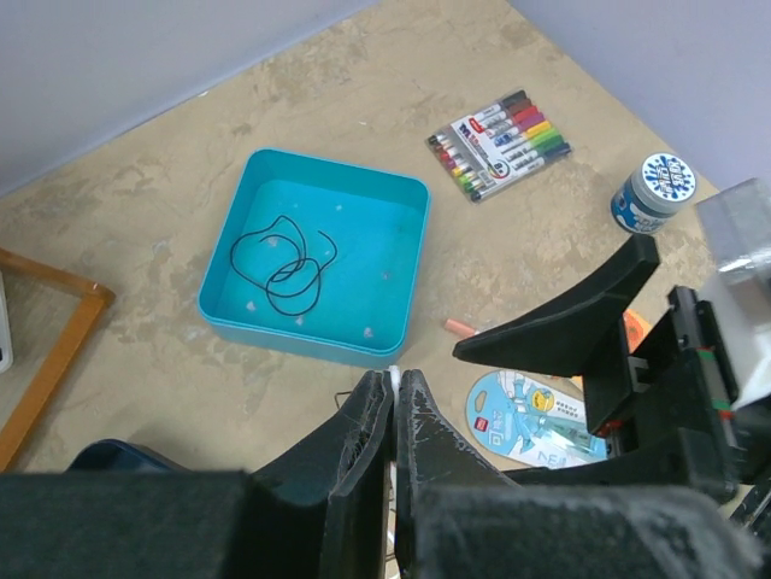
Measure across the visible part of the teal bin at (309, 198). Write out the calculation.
Actual size ≈ 19.4 cm
Edges: (295, 352), (333, 162)
Size in the image = √((333 − 295)² + (352 − 162)²) = 194 px
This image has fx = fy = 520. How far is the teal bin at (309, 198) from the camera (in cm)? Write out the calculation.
Depth = focal length × actual size ÷ size in the image = 520 × 19.4 ÷ 194 = 52.0 cm
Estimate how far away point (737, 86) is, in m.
0.570
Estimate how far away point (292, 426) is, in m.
0.471
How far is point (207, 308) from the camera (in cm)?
46.6
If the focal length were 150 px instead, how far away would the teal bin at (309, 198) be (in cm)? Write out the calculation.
Depth = focal length × actual size ÷ size in the image = 150 × 19.4 ÷ 194 = 15.0 cm
